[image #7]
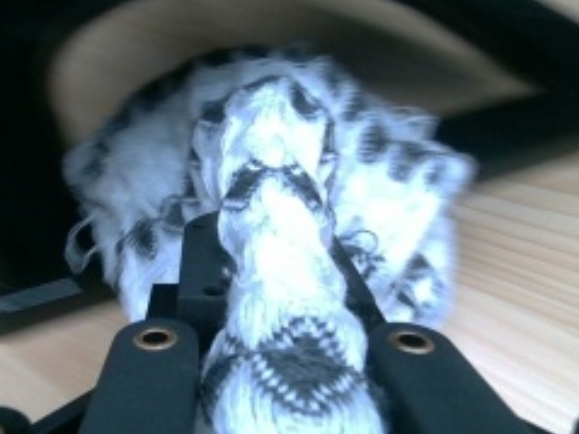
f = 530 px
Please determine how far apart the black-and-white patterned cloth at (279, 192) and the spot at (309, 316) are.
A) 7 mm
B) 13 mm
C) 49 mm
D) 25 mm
D
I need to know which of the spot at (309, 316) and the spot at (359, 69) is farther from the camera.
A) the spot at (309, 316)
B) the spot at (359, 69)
B
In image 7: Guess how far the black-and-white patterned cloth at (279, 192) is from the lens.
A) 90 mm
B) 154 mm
A
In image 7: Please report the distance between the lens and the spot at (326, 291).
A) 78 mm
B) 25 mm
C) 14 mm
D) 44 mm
A
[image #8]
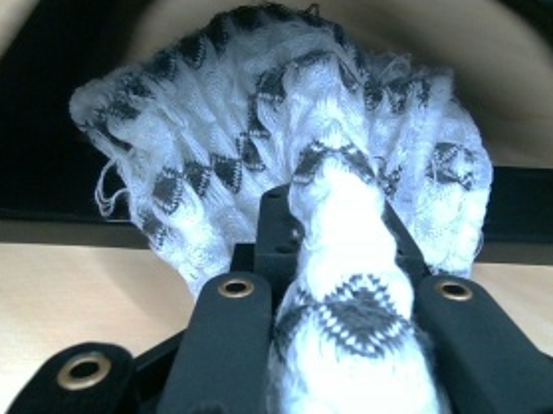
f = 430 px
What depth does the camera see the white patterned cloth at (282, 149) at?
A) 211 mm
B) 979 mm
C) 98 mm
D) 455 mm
C
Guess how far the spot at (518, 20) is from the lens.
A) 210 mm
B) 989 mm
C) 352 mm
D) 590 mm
A
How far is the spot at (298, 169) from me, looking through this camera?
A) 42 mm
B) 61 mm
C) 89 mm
C
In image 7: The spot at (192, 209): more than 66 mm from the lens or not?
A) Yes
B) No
A
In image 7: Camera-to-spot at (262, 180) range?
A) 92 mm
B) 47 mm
A
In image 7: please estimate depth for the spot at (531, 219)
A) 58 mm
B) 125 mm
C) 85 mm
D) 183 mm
D
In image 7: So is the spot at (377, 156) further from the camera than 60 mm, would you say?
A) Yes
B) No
A
